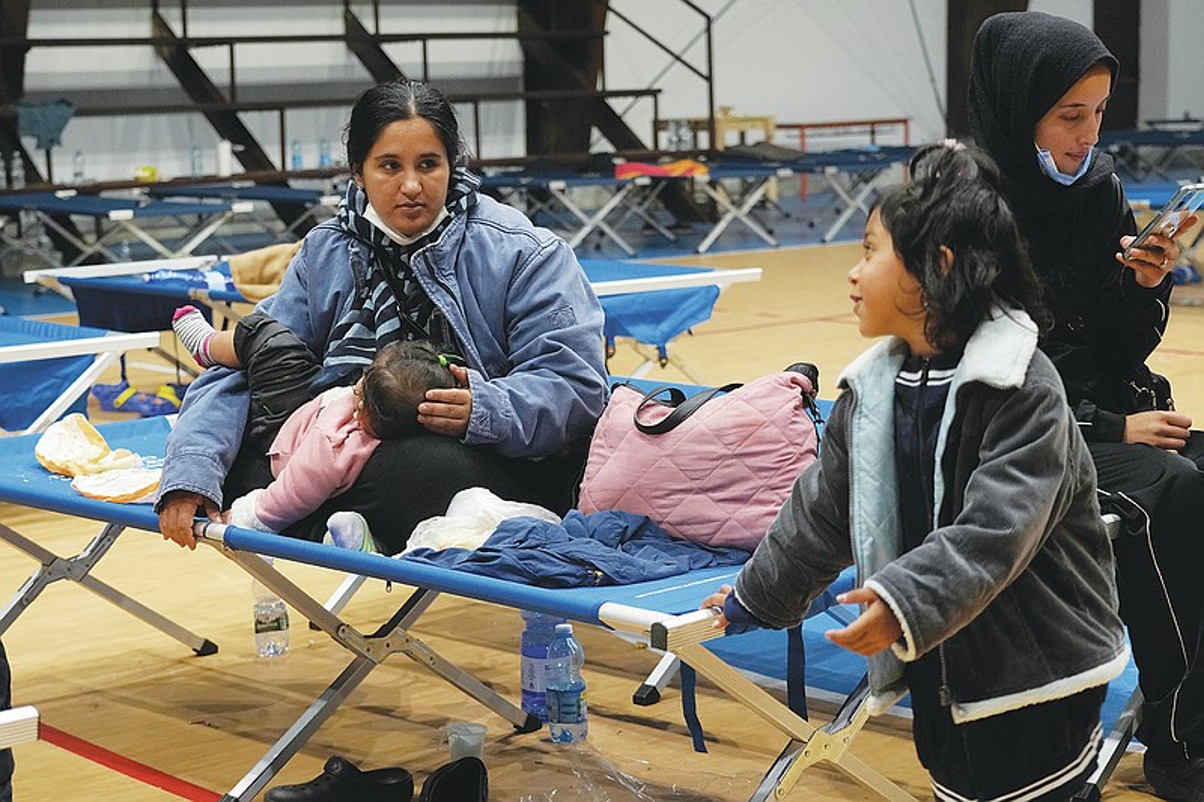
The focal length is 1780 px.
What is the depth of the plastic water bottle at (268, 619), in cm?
344.5
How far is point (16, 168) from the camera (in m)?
10.922
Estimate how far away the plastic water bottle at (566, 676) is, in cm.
286.5
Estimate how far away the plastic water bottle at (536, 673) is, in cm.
300.6
